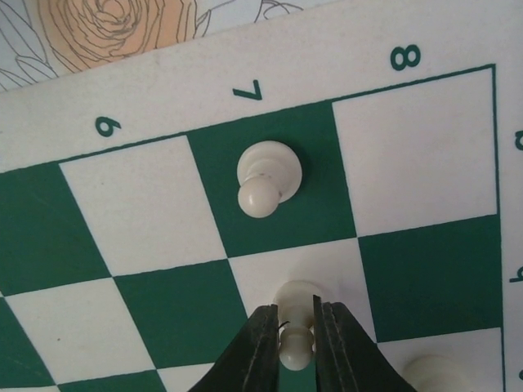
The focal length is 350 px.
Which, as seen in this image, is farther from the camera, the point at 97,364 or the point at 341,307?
the point at 97,364

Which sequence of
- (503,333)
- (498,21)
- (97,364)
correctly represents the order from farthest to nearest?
(97,364) → (503,333) → (498,21)

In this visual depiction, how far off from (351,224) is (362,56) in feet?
0.14

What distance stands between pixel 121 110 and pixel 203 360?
3.17 inches

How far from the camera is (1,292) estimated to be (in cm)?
11.8

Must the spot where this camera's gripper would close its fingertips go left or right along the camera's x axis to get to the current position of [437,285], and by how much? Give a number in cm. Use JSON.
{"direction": "right", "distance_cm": 3.8}

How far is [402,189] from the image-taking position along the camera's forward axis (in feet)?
0.28

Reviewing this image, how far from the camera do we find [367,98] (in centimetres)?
8.0

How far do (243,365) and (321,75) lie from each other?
6.3 centimetres

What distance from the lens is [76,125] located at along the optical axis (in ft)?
0.31

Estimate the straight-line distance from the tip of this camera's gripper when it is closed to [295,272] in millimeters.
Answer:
14

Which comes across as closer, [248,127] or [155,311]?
[248,127]

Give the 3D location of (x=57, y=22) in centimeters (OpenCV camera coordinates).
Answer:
(-4.8, -4.1, 8.7)

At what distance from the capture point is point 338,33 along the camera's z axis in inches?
3.02

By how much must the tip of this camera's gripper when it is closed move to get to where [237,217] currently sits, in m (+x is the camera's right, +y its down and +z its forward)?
(-0.018, -0.029, 0.002)

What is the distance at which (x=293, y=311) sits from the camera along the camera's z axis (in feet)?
0.31

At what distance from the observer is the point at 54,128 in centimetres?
9.6

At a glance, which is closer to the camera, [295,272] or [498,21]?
[498,21]

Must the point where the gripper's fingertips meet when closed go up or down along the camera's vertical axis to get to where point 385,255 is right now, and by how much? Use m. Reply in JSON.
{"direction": "up", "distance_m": 0.018}

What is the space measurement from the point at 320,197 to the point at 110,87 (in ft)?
0.19

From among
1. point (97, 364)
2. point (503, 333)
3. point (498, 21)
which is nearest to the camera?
point (498, 21)

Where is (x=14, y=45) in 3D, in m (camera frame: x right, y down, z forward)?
(-0.060, -0.037, 0.091)

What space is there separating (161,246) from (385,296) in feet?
0.22

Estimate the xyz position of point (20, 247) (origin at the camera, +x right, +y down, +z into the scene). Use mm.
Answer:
(-71, 15, 111)

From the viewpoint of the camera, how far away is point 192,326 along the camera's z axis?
11.2 centimetres

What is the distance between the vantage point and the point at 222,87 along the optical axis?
85 mm

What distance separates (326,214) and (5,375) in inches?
5.05
